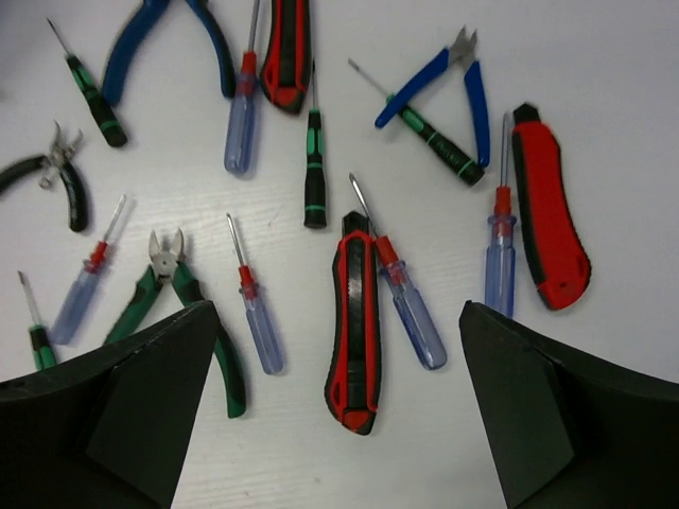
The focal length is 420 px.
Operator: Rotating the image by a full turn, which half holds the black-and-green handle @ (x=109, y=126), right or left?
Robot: left
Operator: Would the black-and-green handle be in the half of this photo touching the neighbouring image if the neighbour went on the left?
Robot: yes
